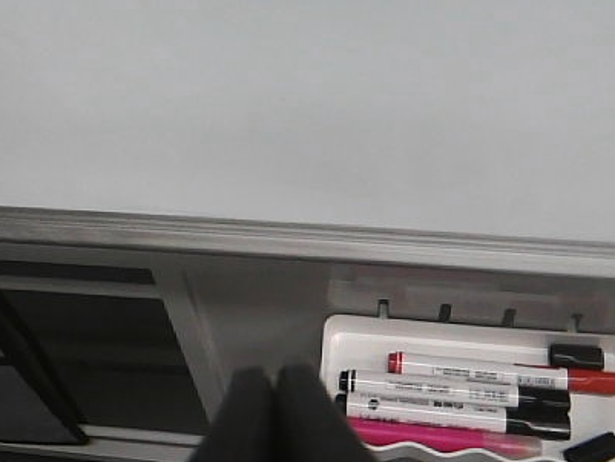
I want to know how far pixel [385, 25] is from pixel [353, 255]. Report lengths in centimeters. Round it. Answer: They're about 11cm apart.
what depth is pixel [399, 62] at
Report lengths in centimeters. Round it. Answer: Depth: 35cm.
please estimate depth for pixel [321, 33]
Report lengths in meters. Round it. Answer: 0.34m from the camera.
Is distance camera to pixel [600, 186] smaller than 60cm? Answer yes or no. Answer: yes
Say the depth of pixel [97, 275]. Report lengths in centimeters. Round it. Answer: Somewhere near 50cm.
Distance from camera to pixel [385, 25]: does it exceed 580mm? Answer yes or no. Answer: no
